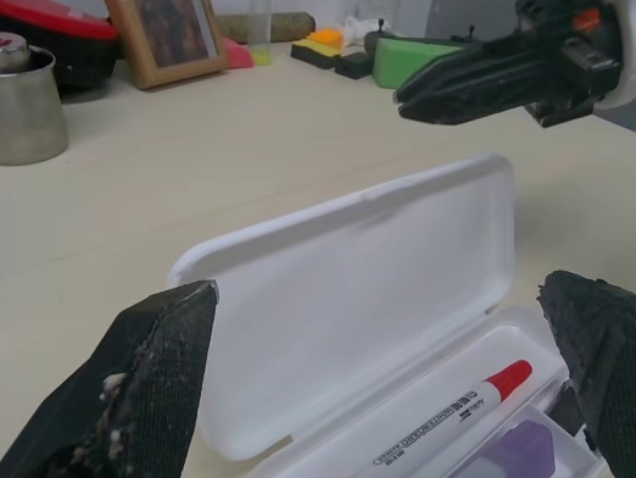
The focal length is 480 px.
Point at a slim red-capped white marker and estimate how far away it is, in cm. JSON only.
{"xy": [407, 456], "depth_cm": 22.3}
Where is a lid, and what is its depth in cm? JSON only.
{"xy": [345, 292], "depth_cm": 22.5}
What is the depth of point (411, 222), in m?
0.234
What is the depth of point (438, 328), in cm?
28.2
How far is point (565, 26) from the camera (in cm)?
22.2
